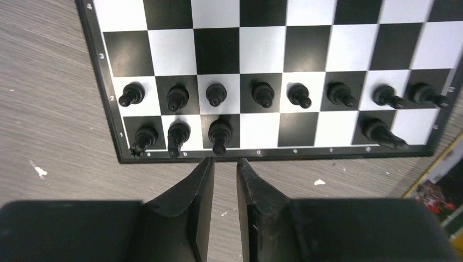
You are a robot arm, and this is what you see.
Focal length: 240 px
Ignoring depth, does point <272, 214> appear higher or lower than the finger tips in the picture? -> lower
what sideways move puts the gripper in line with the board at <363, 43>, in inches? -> right 3.9in
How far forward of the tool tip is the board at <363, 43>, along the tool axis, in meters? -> 0.072m
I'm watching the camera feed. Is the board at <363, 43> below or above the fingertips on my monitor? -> above
